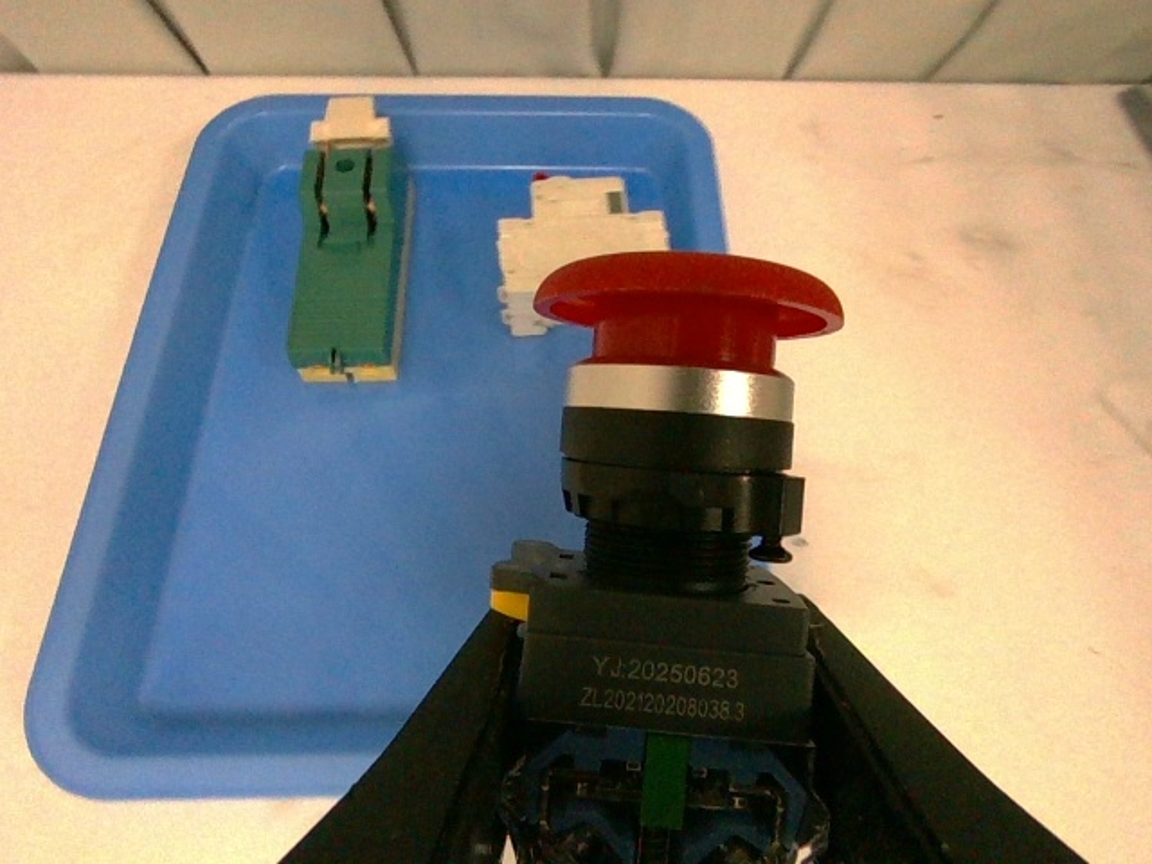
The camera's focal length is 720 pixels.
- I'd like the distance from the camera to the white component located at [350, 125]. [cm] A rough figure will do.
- The camera is 33 centimetres from the white component located at [350, 125].
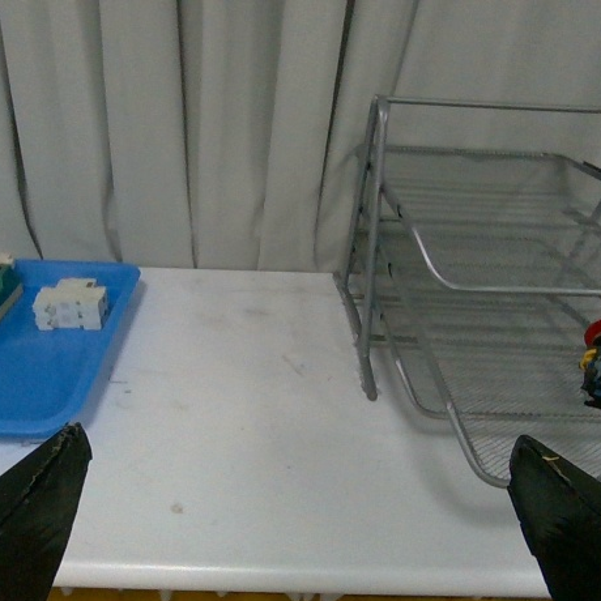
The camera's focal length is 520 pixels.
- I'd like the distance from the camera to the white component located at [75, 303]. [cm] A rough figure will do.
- The camera is 62 centimetres from the white component located at [75, 303].
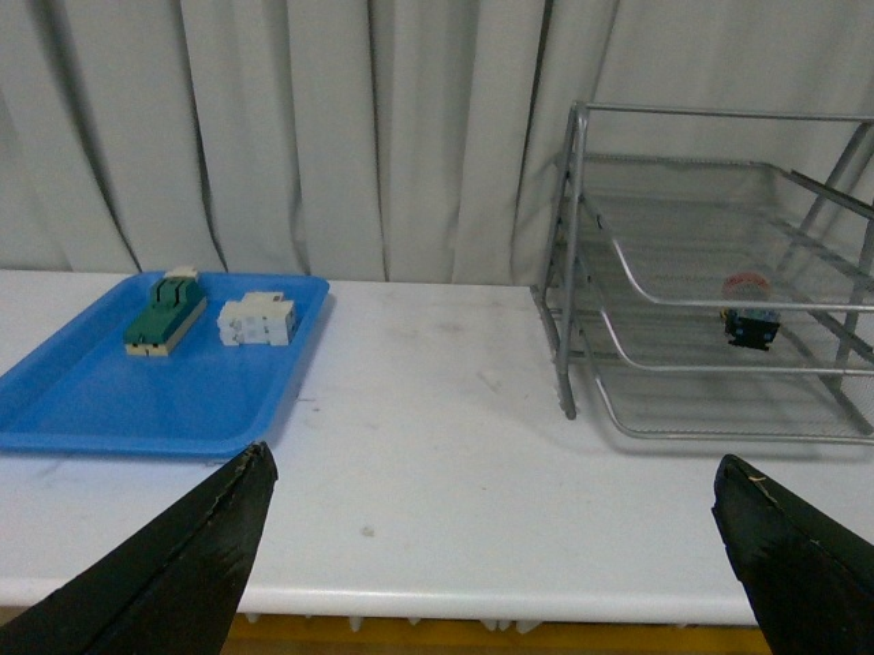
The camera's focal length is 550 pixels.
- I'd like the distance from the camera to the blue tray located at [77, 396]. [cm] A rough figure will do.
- The camera is 54 centimetres from the blue tray located at [77, 396].
